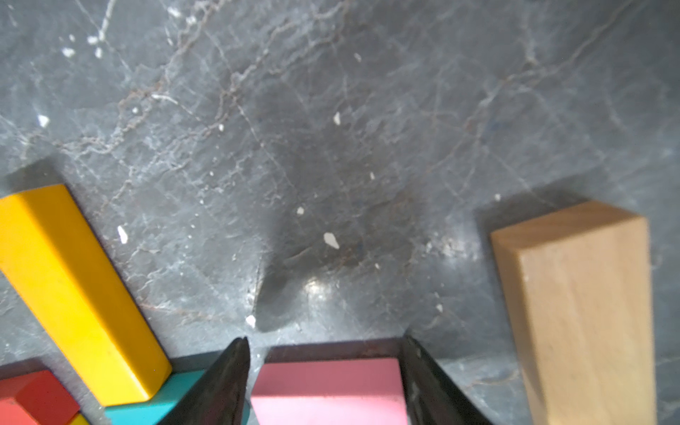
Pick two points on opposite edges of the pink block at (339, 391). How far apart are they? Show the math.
True size ≈ 6.1 cm
Opposite edges: (252, 391), (403, 391)
Size in the image = 403 - 252 = 151 px
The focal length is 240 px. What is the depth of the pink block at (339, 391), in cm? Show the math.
Depth = focal length · true size / size in the image = 240 · 6.1 / 151 = 9.7 cm
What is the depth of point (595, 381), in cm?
7.5
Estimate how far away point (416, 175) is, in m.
0.075
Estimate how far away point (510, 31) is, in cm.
6.1
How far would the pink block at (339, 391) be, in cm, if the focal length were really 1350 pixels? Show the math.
Depth = focal length · true size / size in the image = 1350 · 6.1 / 151 = 54.5 cm
